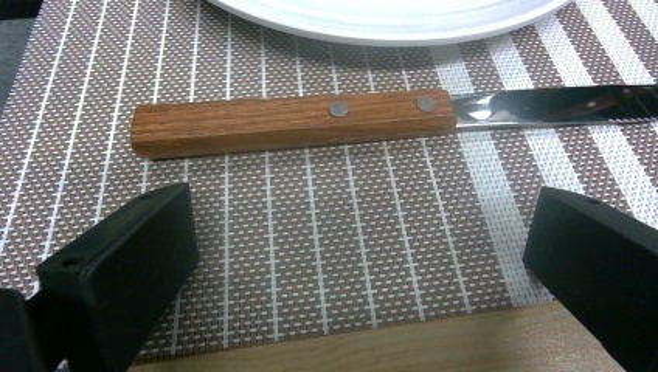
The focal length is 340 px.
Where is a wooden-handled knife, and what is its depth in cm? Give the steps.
Location: (241, 126)
Opposite edges: (393, 93), (396, 138)
Apparent size = sqrt((396 - 393)^2 + (138 - 93)^2) = 45 px
True size: about 1.4 cm
Depth = focal length * true size / apparent size = 340 * 1.4 / 45 = 10.6 cm
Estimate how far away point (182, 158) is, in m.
0.108
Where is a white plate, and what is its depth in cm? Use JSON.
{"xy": [368, 22], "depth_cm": 11.8}
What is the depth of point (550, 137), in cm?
11.2
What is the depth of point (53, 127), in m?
0.113
